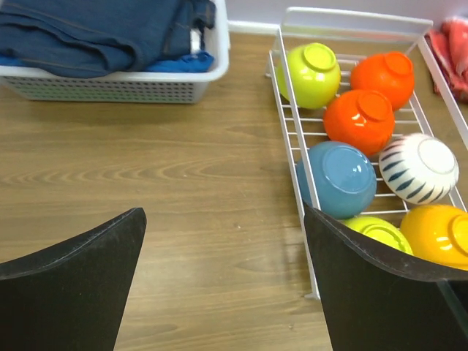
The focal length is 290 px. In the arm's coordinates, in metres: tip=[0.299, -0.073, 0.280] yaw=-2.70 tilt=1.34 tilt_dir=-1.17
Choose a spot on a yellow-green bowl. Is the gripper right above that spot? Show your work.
Yellow-green bowl: pixel (312, 63)
Going straight down, the gripper lands at: (200, 280)
Error right in the picture ≈ 0.148 m
Error up in the picture ≈ 0.294 m
Picture right, in the arm's axes = (cos(yaw), sin(yaw)) = (cos(-2.70), sin(-2.70)) = (-0.904, -0.427)
Picture up, in the arm's axes = (-sin(yaw), cos(yaw)) = (0.427, -0.904)
Move = error right × picture right + error up × picture up = 0.148 × (-0.904, -0.427) + 0.294 × (0.427, -0.904) = (-0.008, -0.329) m
Target = tip + move = (0.299, -0.073) + (-0.008, -0.329) = (0.291, -0.402) m
Distance to move = √((-0.008)² + (-0.329)²) = 0.329 m
Lined up (within 0.02 m)? 0.329 ≥ 0.02, so no
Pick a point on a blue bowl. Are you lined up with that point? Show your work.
Blue bowl: pixel (345, 179)
Going straight down, the gripper lands at: (200, 280)
Error right in the picture ≈ 0.178 m
Error up in the picture ≈ 0.115 m
Picture right, in the arm's axes = (cos(yaw), sin(yaw)) = (cos(-2.70), sin(-2.70)) = (-0.904, -0.427)
Picture up, in the arm's axes = (-sin(yaw), cos(yaw)) = (0.427, -0.904)
Move = error right × picture right + error up × picture up = 0.178 × (-0.904, -0.427) + 0.115 × (0.427, -0.904) = (-0.112, -0.180) m
Target = tip + move = (0.299, -0.073) + (-0.112, -0.180) = (0.187, -0.253) m
Distance to move = √((-0.112)² + (-0.180)²) = 0.212 m
Lined up (within 0.02 m)? 0.212 ≥ 0.02, so no
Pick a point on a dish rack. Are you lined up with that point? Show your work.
Dish rack: pixel (309, 23)
Going straight down, the gripper lands at: (200, 280)
Error right in the picture ≈ 0.151 m
Error up in the picture ≈ 0.378 m
Picture right, in the arm's axes = (cos(yaw), sin(yaw)) = (cos(-2.70), sin(-2.70)) = (-0.904, -0.427)
Picture up, in the arm's axes = (-sin(yaw), cos(yaw)) = (0.427, -0.904)
Move = error right × picture right + error up × picture up = 0.151 × (-0.904, -0.427) + 0.378 × (0.427, -0.904) = (0.025, -0.406) m
Target = tip + move = (0.299, -0.073) + (0.025, -0.406) = (0.324, -0.479) m
Distance to move = √(0.025² + (-0.406)²) = 0.407 m
Lined up (within 0.02 m)? 0.407 ≥ 0.02, so no
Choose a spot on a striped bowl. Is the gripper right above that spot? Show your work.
Striped bowl: pixel (418, 166)
Going straight down, the gripper lands at: (200, 280)
Error right in the picture ≈ 0.290 m
Error up in the picture ≈ 0.141 m
Picture right, in the arm's axes = (cos(yaw), sin(yaw)) = (cos(-2.70), sin(-2.70)) = (-0.904, -0.427)
Picture up, in the arm's axes = (-sin(yaw), cos(yaw)) = (0.427, -0.904)
Move = error right × picture right + error up × picture up = 0.290 × (-0.904, -0.427) + 0.141 × (0.427, -0.904) = (-0.202, -0.251) m
Target = tip + move = (0.299, -0.073) + (-0.202, -0.251) = (0.097, -0.324) m
Distance to move = √((-0.202)² + (-0.251)²) = 0.322 m
Lined up (within 0.02 m)? 0.322 ≥ 0.02, so no
